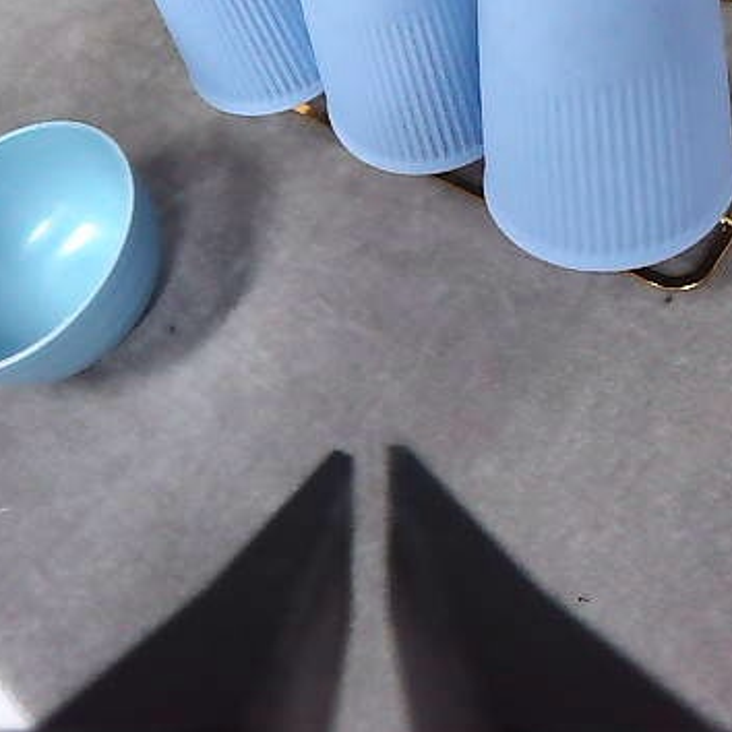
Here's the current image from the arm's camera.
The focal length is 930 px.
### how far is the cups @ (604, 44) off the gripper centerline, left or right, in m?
Right: 0.059 meters

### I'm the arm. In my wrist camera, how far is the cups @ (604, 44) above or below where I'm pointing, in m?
Up: 0.037 meters

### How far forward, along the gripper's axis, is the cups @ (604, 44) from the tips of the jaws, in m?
Around 0.134 meters

